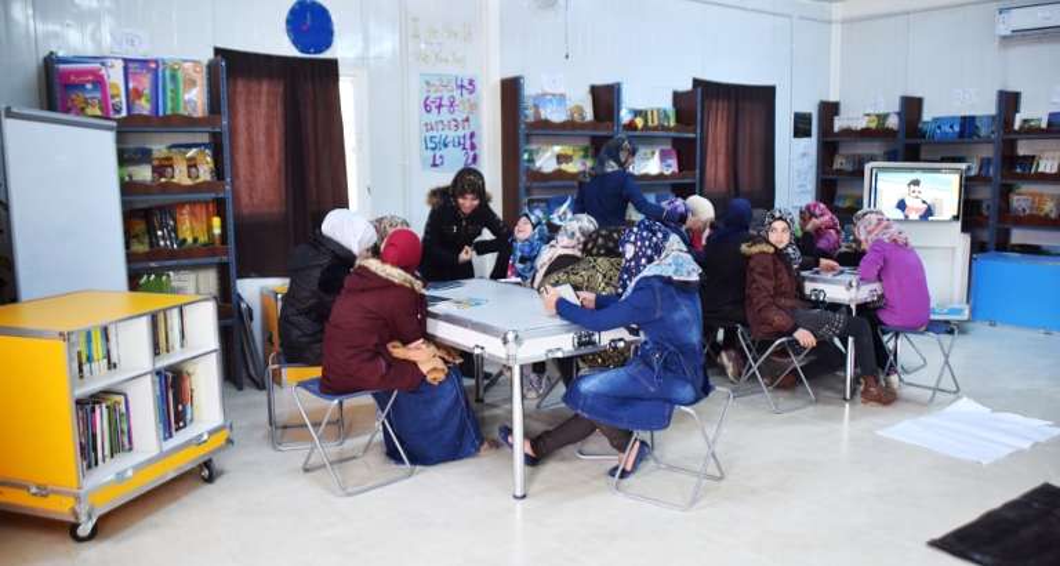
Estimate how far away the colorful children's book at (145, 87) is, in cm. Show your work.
Edges: (143, 58), (143, 115)
Actual size ≈ 33.8 cm
Apparent size = 115 - 58 = 57 px
Focal length ≈ 870 px
Depth = focal length · actual size / apparent size = 870 · 33.8 / 57 = 515.9 cm
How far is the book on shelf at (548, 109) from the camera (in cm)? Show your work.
Edges: (527, 107), (568, 107)
Actual size ≈ 32.1 cm
Apparent size = 568 - 527 = 41 px
Depth = focal length · actual size / apparent size = 870 · 32.1 / 41 = 681.1 cm
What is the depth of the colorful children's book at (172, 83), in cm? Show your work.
Edges: (171, 59), (171, 114)
Actual size ≈ 33.5 cm
Apparent size = 114 - 59 = 55 px
Depth = focal length · actual size / apparent size = 870 · 33.5 / 55 = 529.9 cm
